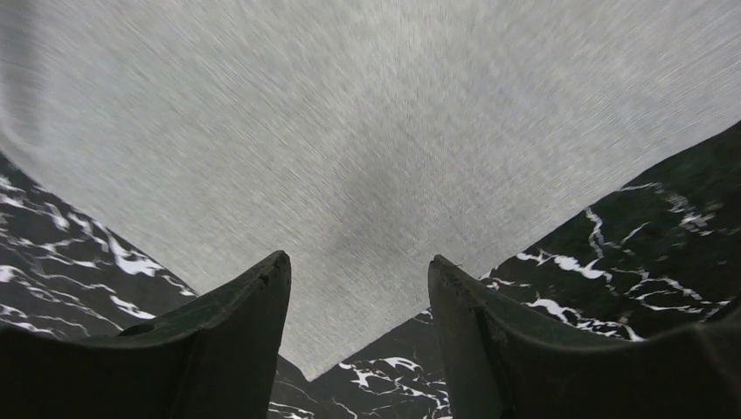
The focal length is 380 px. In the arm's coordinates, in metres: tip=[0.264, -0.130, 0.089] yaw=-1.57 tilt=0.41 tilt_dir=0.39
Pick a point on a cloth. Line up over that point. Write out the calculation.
Cloth: pixel (366, 135)
Where the gripper would land: (381, 178)
Gap right in the picture ~ -0.009 m
Gap up in the picture ~ 0.025 m
Picture right, in the arm's axes = (cos(yaw), sin(yaw)) = (cos(-1.57), sin(-1.57)) = (0.001, -1.000)
Picture up, in the arm's axes = (-sin(yaw), cos(yaw)) = (1.000, 0.001)
Move = gap right * picture right + gap up * picture up = -0.009 * (0.001, -1.000) + 0.025 * (1.000, 0.001) = (0.025, 0.009) m
Target = tip + move = (0.264, -0.130) + (0.025, 0.009) = (0.289, -0.121) m
Distance to move = sqrt(0.025**2 + 0.009**2) = 0.027 m
Lined up already (within 0.02 m)? 0.027 >= 0.02, so no
